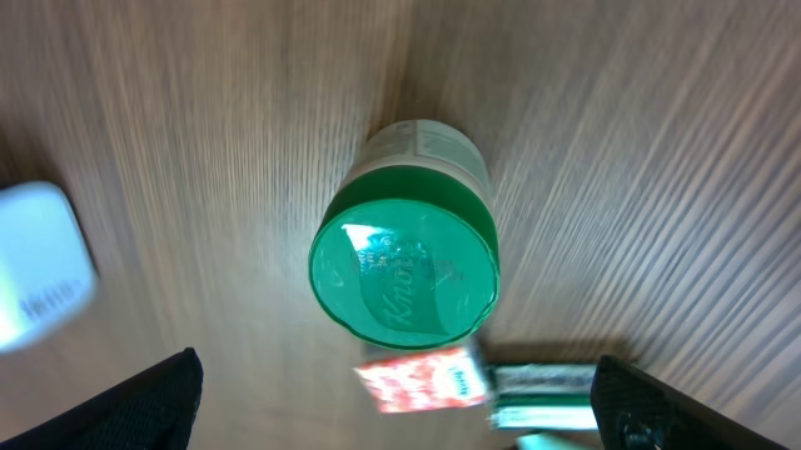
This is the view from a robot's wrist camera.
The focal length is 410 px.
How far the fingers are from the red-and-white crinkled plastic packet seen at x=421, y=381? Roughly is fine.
I estimate 0.17m.

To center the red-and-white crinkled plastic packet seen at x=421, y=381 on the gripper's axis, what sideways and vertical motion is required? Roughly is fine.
The gripper should go 0.01m to the right and 0.12m down.

